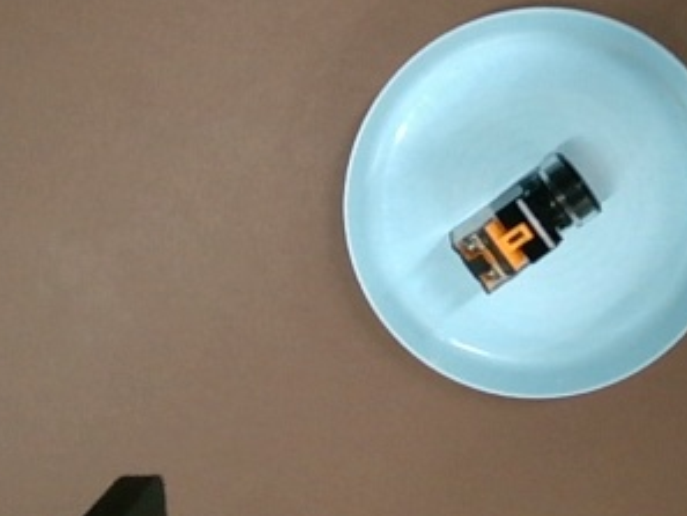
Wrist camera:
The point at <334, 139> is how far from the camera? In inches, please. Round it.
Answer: Looks like 17 in.
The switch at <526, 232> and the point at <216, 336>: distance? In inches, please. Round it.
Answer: The distance is about 7 in.
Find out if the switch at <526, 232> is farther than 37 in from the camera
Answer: No.
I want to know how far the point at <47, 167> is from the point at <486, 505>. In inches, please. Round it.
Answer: Somewhere around 11 in.
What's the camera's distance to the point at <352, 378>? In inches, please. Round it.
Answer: Around 18 in.
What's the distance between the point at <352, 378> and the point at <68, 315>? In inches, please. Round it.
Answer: It's about 6 in.
